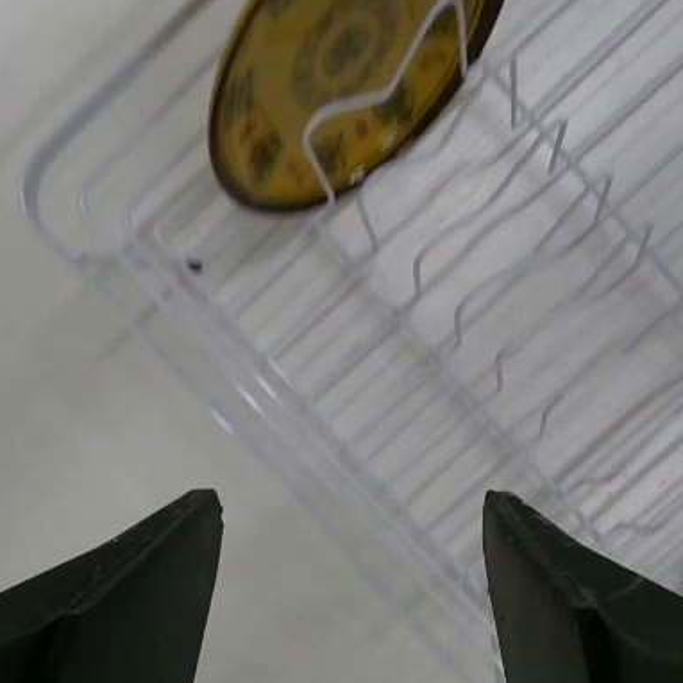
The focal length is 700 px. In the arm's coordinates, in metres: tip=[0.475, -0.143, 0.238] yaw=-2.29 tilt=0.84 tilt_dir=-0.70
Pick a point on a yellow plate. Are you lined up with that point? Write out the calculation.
Yellow plate: at (306, 49)
Going straight down, the gripper lands at: (372, 438)
Offset right in the picture ≈ -0.022 m
Offset up in the picture ≈ 0.151 m
Picture right, in the arm's axes = (cos(yaw), sin(yaw)) = (cos(-2.29), sin(-2.29)) = (-0.659, -0.752)
Picture up, in the arm's axes = (-sin(yaw), cos(yaw)) = (0.752, -0.659)
Move = offset right × picture right + offset up × picture up = -0.022 × (-0.659, -0.752) + 0.151 × (0.752, -0.659) = (0.128, -0.083) m
Target = tip + move = (0.475, -0.143) + (0.128, -0.083) = (0.603, -0.226) m
Length of the move = √(0.128² + (-0.083)²) = 0.153 m
Lined up (within 0.02 m)? 0.153 ≥ 0.02, so no
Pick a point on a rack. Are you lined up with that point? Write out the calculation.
Rack: at (637, 295)
Going straight down, the gripper lands at: (372, 438)
Offset right in the picture ≈ 0.135 m
Offset up in the picture ≈ 0.073 m
Picture right, in the arm's axes = (cos(yaw), sin(yaw)) = (cos(-2.29), sin(-2.29)) = (-0.659, -0.752)
Picture up, in the arm's axes = (-sin(yaw), cos(yaw)) = (0.752, -0.659)
Move = offset right × picture right + offset up × picture up = 0.135 × (-0.659, -0.752) + 0.073 × (0.752, -0.659) = (-0.034, -0.150) m
Target = tip + move = (0.475, -0.143) + (-0.034, -0.150) = (0.441, -0.293) m
Length of the move = √((-0.034)² + (-0.150)²) = 0.154 m
Lined up (within 0.02 m)? 0.154 ≥ 0.02, so no
